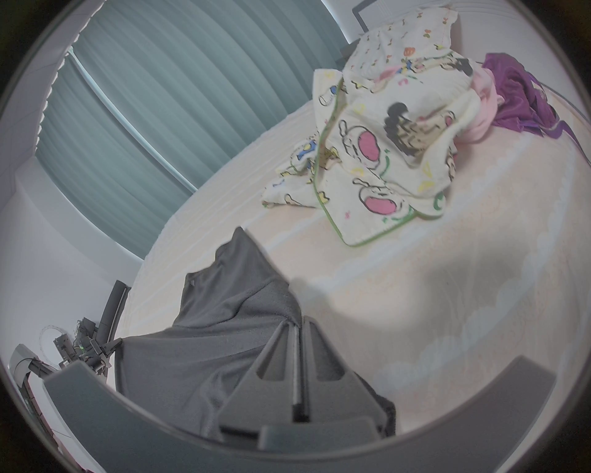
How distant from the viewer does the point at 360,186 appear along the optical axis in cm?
13.2

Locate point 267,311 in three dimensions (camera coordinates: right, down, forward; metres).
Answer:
(-0.022, 0.059, 0.118)

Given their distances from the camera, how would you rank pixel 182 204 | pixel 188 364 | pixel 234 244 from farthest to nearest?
pixel 182 204
pixel 234 244
pixel 188 364

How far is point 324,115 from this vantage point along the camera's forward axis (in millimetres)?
165

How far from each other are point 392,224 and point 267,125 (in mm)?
1358

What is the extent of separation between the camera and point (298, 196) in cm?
17.8

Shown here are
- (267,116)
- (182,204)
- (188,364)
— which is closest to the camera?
(188,364)

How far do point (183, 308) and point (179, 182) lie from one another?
155.3cm

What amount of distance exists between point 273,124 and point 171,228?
105.9cm

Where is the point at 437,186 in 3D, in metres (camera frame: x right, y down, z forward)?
(0.095, -0.034, 0.081)

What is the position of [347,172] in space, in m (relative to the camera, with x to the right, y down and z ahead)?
(0.051, -0.062, 0.142)

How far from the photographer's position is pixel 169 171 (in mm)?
1163

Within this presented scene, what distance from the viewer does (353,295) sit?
0.10m

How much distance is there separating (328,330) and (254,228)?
0.556 feet

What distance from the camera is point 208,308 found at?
0.16 m

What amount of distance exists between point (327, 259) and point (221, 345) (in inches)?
4.84

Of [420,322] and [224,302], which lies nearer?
[420,322]

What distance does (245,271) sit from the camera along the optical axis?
0.16 m

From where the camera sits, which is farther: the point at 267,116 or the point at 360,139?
the point at 267,116

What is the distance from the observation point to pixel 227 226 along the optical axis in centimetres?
29.1

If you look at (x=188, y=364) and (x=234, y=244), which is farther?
(x=234, y=244)

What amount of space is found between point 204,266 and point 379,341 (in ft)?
0.89

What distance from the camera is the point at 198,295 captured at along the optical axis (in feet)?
0.60
